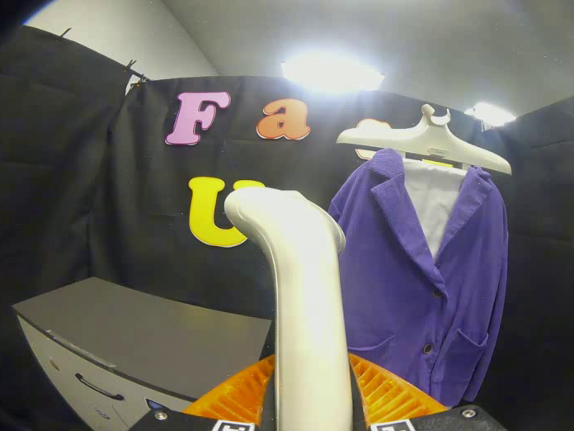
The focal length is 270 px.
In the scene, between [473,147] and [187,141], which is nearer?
[473,147]

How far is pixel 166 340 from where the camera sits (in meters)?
0.399

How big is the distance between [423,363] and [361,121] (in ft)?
3.439

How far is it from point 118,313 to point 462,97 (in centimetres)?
335.1

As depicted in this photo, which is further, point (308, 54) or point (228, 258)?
point (308, 54)

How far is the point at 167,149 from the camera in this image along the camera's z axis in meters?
1.070

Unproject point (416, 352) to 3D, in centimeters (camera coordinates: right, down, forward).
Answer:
(22.7, 27.6, 37.8)

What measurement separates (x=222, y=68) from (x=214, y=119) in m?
1.881

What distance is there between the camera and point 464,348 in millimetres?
352

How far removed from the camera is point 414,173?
0.442m

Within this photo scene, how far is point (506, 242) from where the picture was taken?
1.310 feet

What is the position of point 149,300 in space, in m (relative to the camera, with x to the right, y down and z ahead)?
(-0.333, 0.221, 0.556)

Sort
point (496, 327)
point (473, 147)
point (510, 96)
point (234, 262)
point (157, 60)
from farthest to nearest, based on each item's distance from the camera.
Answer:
point (510, 96) → point (157, 60) → point (234, 262) → point (473, 147) → point (496, 327)

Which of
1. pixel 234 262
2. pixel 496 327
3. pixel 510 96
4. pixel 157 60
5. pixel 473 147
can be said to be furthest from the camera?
pixel 510 96

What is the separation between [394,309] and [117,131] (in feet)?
4.554

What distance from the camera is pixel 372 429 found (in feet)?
0.170

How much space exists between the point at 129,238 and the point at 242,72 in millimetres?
2356

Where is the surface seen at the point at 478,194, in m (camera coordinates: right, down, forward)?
(0.335, -0.052, 0.391)

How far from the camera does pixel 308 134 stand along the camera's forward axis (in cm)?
106.8

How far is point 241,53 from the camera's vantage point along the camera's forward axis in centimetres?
211.9

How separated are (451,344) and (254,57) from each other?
9.247 ft

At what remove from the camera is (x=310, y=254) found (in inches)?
5.10

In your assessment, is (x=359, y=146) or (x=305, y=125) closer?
(x=359, y=146)
